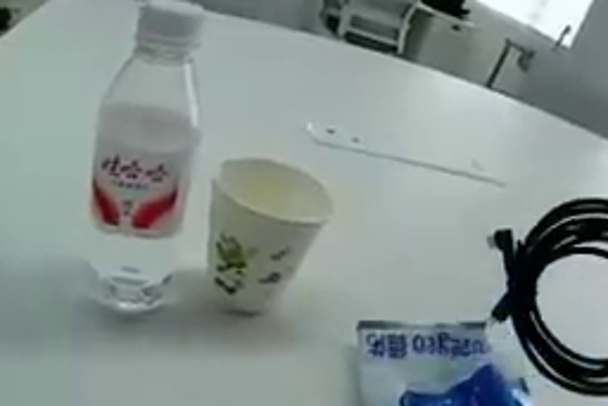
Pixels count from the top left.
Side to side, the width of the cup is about 6.0 cm.
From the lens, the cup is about 27.6 cm away.
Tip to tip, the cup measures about 9.3 cm.
